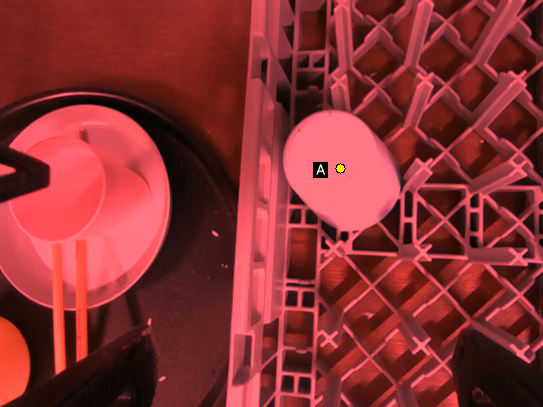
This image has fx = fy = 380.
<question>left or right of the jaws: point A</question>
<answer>right</answer>
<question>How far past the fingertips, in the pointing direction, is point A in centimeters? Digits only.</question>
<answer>13.7</answer>
